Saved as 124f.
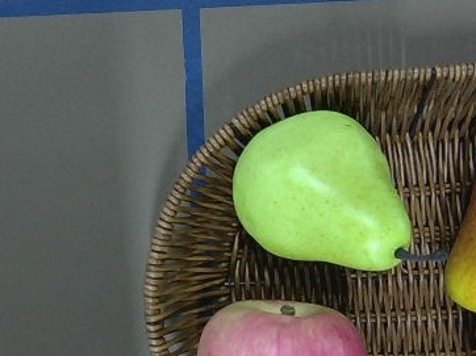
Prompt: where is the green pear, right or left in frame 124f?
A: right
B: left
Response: A

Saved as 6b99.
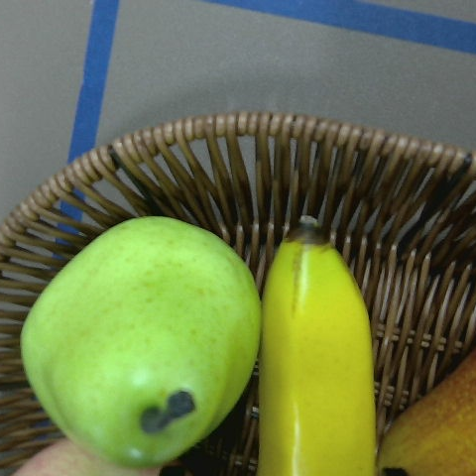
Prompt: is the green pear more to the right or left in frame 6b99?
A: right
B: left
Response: B

